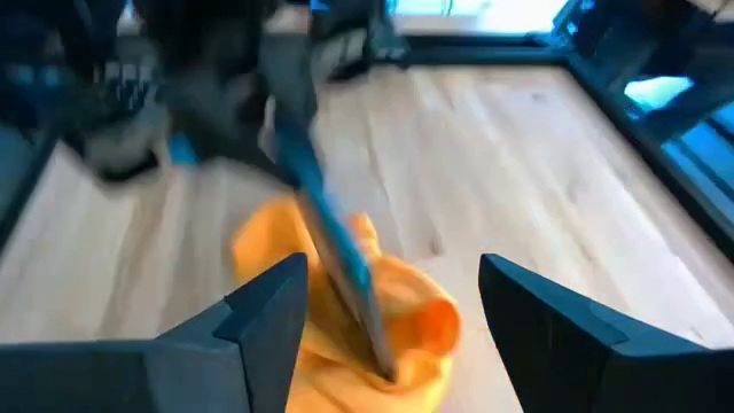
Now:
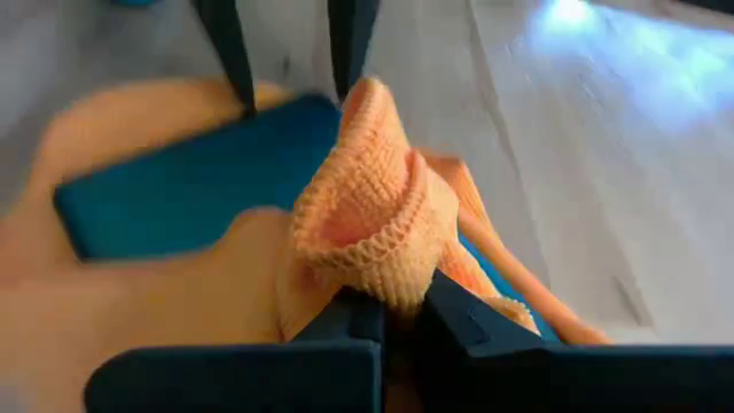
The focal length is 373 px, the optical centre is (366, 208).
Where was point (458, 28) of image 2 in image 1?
[355, 140]
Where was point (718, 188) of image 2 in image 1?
[485, 196]
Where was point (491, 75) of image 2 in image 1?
[372, 164]
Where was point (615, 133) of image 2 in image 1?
[435, 179]
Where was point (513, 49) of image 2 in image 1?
[384, 145]
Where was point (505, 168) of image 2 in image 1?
[377, 211]
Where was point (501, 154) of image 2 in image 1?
[376, 205]
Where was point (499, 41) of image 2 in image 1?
[377, 142]
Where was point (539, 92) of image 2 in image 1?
[397, 167]
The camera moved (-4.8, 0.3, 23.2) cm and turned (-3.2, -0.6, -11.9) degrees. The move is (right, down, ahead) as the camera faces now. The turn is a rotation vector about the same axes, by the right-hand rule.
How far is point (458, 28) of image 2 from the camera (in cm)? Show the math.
Same point in image 1: (355, 140)
Lens distortion: small
Without the rotation = (355, 140) rotated by (3.2, 0.6, 11.9) degrees = (375, 118)
Shift in y = 118 − 28 = 90 px
Pixels from centre = 118 − 208 = -90 px
Depth = (focal length × move down − pixels from centre × move ahead) ÷ shift = (373 × 0.3 − (-90) × 23.2) ÷ 90 = (111.9 − (-2088)) ÷ 90 = 2199.9 ÷ 90 = 24.4 cm
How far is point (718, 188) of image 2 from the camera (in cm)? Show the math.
Same point in image 1: (485, 196)
Lens distortion: small
Without the rotation = (485, 196) rotated by (3.2, 0.6, 11.9) degrees = (492, 201)
Shift in x = 492 − 718 = -226 px
Pixels from centre = 492 − 366 = 126 px
Depth = (focal length × move right − pixels from centre × move ahead) ÷ shift = (373 × (-4.8) − 126 × 23.2) ÷ (-226) = (-1790.4 − 2923.2) ÷ (-226) = -4713.6 ÷ (-226) = 20.9 cm
